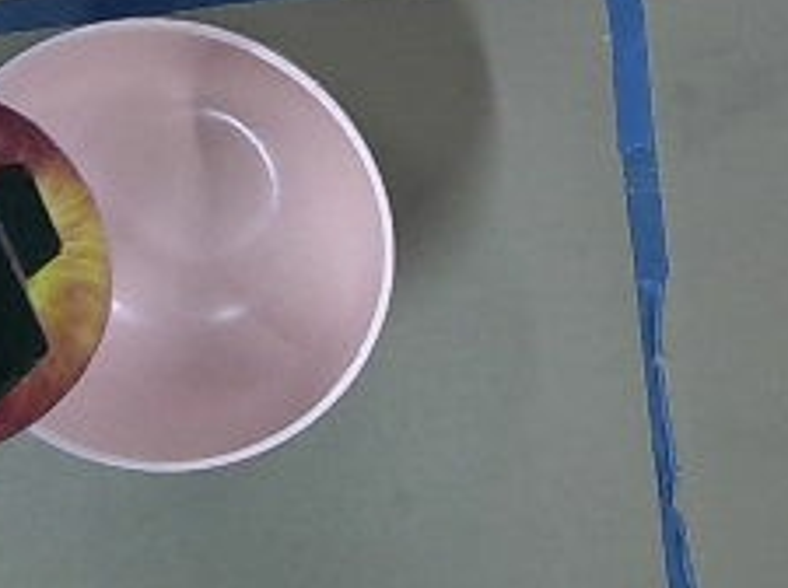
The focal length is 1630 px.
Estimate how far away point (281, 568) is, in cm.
48.5
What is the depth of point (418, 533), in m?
0.483
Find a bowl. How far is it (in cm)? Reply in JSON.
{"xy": [239, 183], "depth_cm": 46.0}
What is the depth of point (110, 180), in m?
0.459
